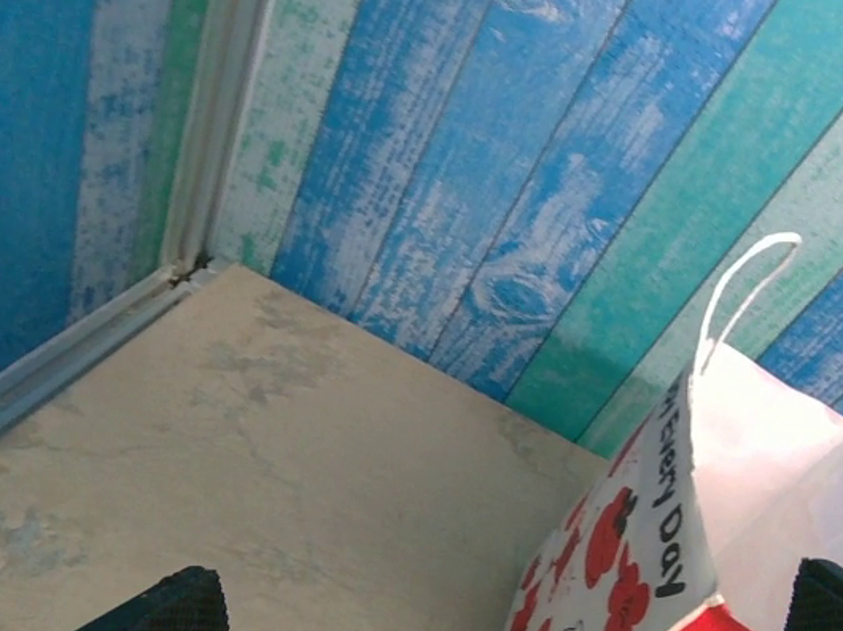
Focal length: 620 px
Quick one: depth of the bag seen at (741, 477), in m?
0.422
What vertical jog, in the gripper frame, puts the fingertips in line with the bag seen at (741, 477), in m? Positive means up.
-0.177
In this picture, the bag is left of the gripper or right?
right
